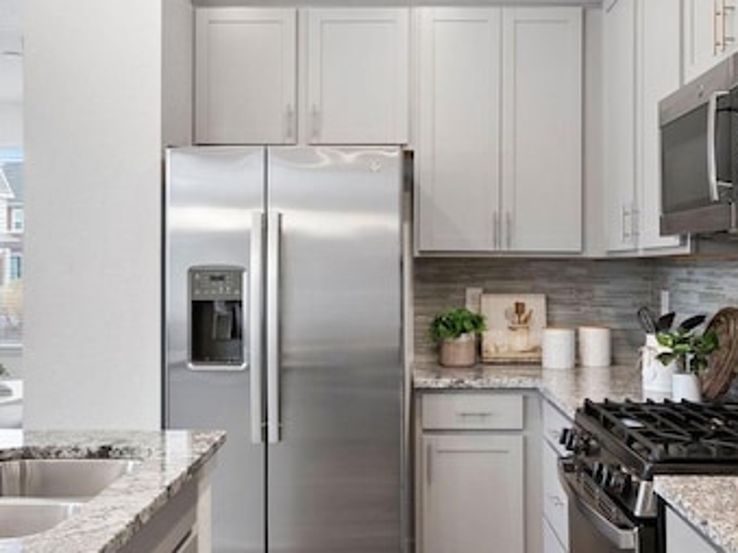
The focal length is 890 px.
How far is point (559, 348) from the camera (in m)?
3.688
